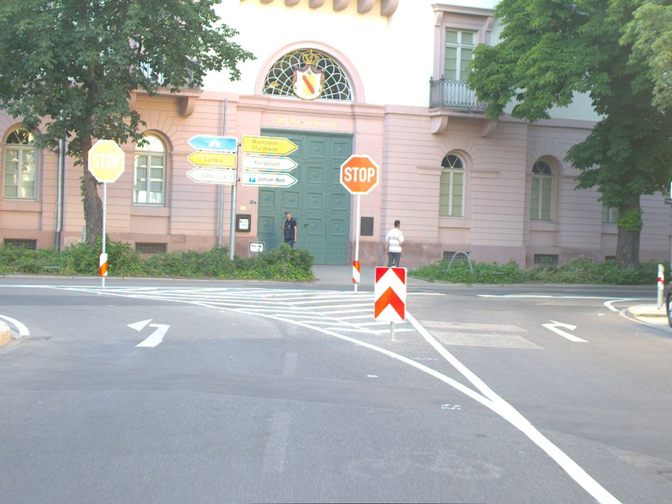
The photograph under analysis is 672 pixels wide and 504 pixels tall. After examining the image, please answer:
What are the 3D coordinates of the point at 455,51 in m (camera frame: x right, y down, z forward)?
(4.18, -6.95, 50.01)

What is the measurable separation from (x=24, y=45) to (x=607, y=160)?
1930cm

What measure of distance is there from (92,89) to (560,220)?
20335mm

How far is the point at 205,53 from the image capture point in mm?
39544

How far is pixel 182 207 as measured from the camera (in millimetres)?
46455

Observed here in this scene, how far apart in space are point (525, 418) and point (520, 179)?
129ft

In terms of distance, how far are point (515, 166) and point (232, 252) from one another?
42.8 ft

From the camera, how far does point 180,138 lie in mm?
46437

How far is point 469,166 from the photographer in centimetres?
5076

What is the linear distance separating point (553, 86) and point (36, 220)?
16.6 meters

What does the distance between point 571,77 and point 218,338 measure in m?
25.3

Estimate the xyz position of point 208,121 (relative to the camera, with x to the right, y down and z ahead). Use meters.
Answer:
(-4.13, -4.20, 46.56)

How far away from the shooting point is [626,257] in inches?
1857

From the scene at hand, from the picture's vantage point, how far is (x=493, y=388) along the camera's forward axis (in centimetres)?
1458

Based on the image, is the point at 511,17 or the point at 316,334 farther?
the point at 511,17

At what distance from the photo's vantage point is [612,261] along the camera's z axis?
47345mm

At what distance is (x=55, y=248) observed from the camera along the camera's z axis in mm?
41340

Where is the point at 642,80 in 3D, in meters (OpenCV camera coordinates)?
(9.54, -5.30, 44.64)

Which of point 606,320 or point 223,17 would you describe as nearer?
point 606,320

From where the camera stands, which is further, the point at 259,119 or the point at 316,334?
the point at 259,119

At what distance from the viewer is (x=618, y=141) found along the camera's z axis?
4614cm

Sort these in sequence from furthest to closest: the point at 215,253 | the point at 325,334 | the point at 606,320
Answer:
the point at 215,253 > the point at 606,320 > the point at 325,334

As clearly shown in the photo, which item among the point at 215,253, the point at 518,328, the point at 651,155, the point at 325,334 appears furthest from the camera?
the point at 651,155
